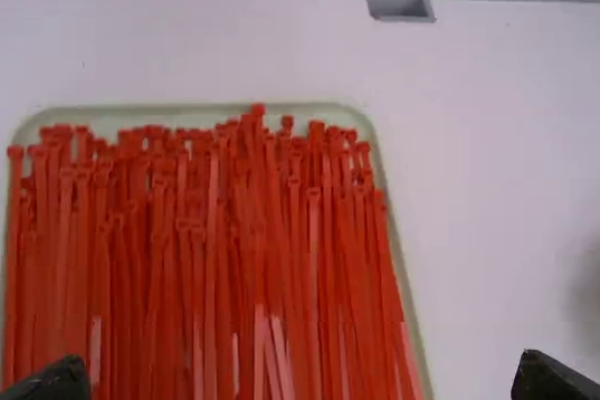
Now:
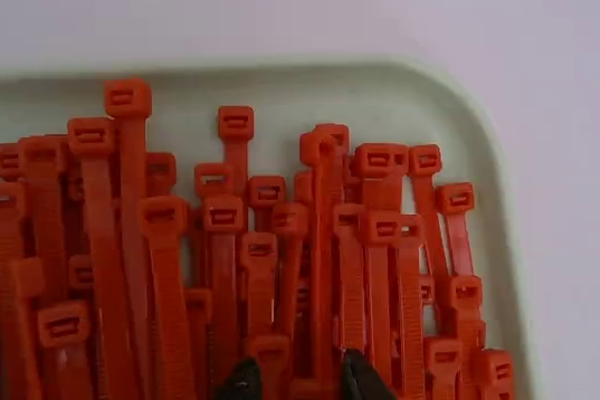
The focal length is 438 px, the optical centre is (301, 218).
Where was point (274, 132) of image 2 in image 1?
[299, 123]
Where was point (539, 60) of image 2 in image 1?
[397, 104]
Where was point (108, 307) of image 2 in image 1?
[252, 164]
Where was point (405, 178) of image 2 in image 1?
[345, 139]
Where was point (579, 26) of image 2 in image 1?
[413, 93]
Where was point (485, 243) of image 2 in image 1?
[376, 161]
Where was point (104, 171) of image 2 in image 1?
[249, 128]
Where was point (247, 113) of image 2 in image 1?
[290, 116]
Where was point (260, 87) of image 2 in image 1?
[294, 109]
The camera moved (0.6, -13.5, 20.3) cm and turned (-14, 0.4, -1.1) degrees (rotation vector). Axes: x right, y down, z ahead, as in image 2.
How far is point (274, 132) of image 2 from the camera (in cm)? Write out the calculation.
Match in image 1: (299, 123)
Lens distortion: small
Without the rotation = (299, 123) rotated by (14, -0.4, 1.1) degrees = (299, 2)
Disparity in y = 2 - 132 = -130 px
Pixels from centre = 2 - 218 = -216 px
Depth = (focal length * move down - pixels from centre * move ahead) / disparity = (438 * (-13.5) - (-216) * 20.3) / (-130) = (-5913 - (-4384.8)) / (-130) = -1528.2 / (-130) = 11.8 cm
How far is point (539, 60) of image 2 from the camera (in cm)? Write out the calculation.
Match in image 1: (397, 104)
Lens distortion: small
Without the rotation = (397, 104) rotated by (14, -0.4, 1.1) degrees = (407, -18)
Disparity in x = 407 - 539 = -132 px
Pixels from centre = 407 - 301 = 106 px
Depth = (focal length * move right - pixels from centre * move ahead) / disparity = (438 * 0.6 - 106 * 20.3) / (-132) = (262.8 - 2151.8) / (-132) = -1889 / (-132) = 14.3 cm
